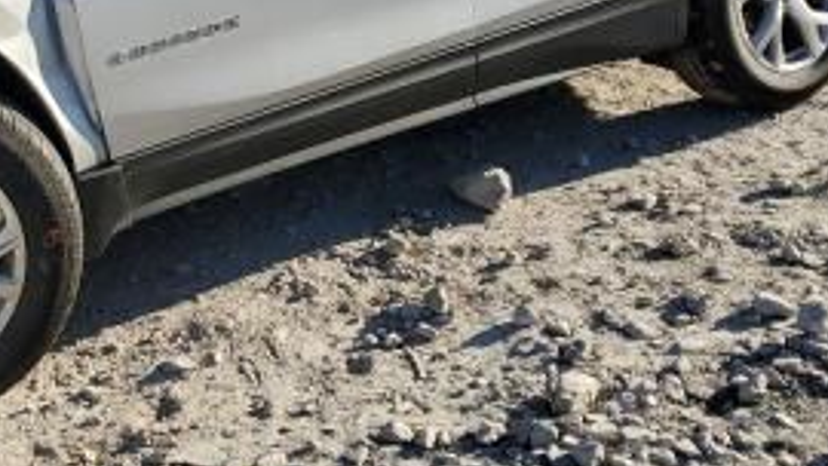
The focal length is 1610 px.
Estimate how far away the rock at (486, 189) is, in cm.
466.6
